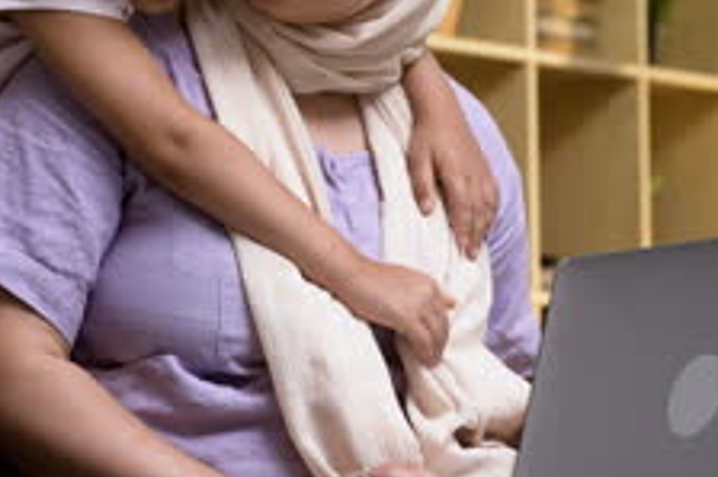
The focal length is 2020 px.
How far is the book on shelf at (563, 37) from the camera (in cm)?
350.0
